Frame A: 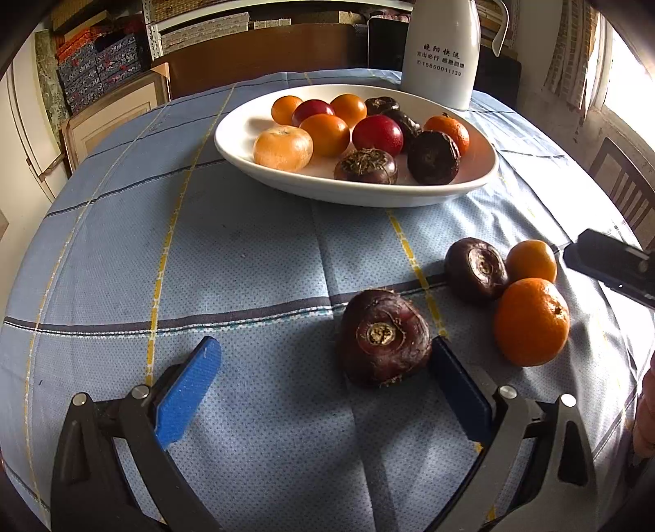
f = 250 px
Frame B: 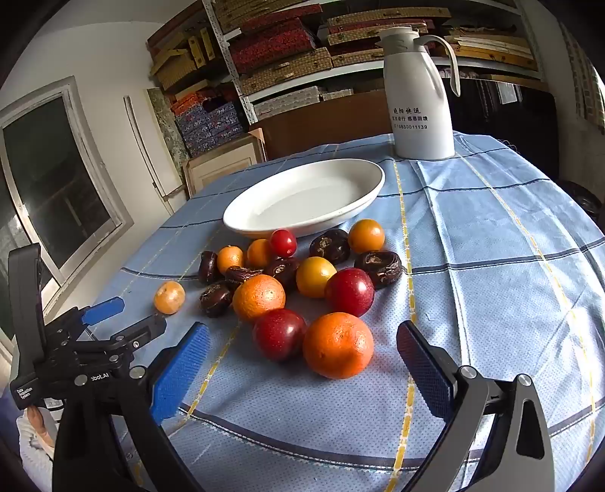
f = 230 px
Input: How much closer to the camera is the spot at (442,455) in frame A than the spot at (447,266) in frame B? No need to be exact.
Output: 11 centimetres
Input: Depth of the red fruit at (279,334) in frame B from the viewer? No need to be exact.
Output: 15 centimetres
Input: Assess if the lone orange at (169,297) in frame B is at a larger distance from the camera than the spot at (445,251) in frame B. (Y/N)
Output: Y
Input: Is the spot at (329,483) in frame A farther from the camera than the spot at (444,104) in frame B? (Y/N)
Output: N
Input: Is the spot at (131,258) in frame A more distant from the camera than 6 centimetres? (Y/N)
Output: Y
